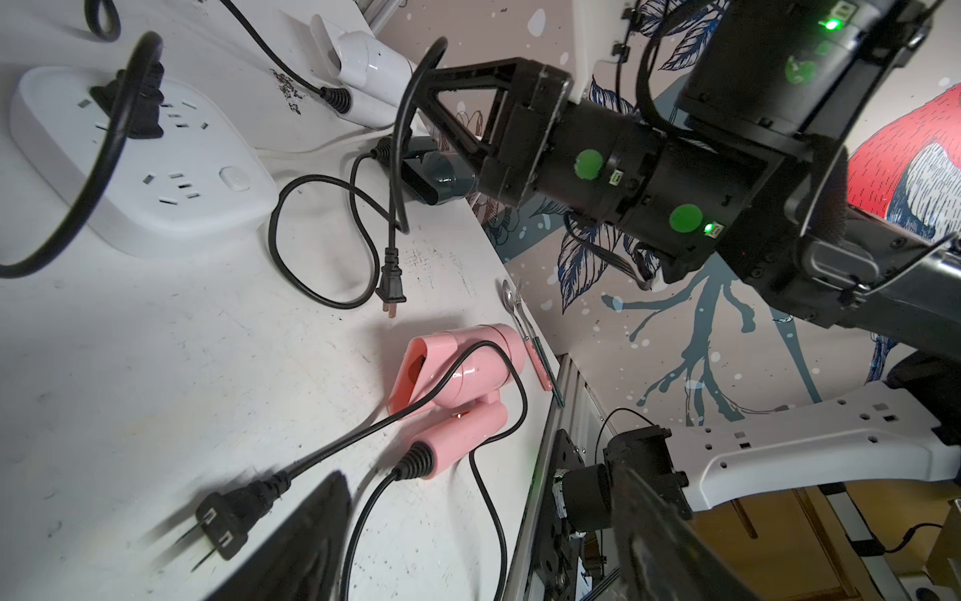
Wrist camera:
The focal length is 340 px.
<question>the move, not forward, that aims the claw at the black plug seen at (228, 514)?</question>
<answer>11.7 cm to the left / 6.9 cm down.</answer>
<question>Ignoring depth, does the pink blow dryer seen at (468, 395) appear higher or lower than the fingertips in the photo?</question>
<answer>Higher.</answer>
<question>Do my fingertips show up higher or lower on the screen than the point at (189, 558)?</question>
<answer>Higher.</answer>
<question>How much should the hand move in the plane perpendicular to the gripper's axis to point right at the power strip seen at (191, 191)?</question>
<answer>16.6 cm to the left / 4.9 cm up.</answer>
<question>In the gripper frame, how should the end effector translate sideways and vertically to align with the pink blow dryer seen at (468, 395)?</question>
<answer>0.9 cm to the left / 12.4 cm down.</answer>
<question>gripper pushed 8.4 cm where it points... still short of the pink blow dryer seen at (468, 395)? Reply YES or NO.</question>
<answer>YES.</answer>
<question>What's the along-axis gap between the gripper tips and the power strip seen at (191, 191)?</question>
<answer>13.8 cm.</answer>
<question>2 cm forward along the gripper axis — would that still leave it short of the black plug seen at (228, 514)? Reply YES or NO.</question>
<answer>YES.</answer>
